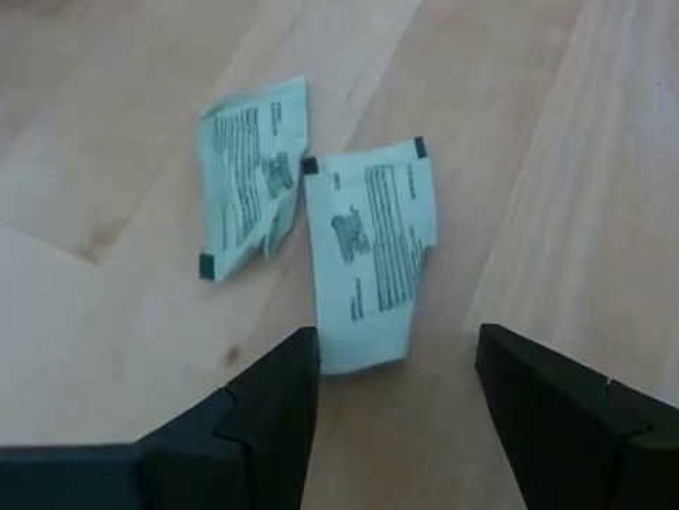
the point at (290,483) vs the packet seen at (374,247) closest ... The point at (290,483).
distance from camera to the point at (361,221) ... 12 centimetres.
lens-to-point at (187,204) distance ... 13 centimetres.
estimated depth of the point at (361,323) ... 11 centimetres.
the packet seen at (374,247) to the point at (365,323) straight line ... 2 centimetres.
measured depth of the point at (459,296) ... 11 centimetres.
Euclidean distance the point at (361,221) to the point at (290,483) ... 6 centimetres.
